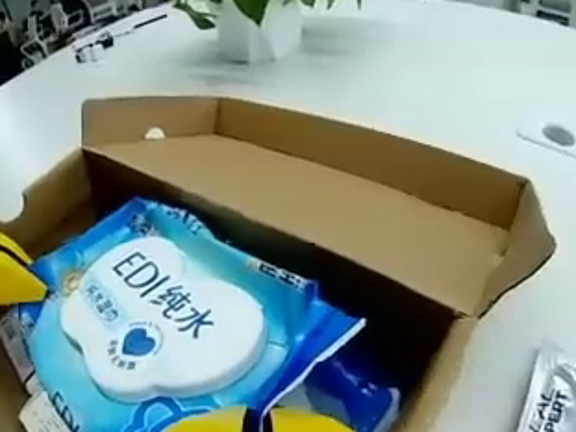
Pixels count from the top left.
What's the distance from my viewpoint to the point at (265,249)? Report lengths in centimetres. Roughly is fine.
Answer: ~18 centimetres.
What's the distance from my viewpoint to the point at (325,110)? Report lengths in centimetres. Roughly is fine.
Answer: ~44 centimetres.
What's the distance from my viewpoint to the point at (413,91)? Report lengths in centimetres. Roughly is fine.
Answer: ~45 centimetres.
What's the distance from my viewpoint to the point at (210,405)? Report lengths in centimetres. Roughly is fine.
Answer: ~12 centimetres.
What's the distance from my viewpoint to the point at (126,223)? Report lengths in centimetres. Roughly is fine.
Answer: ~21 centimetres.
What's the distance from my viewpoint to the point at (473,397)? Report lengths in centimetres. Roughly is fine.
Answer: ~18 centimetres.
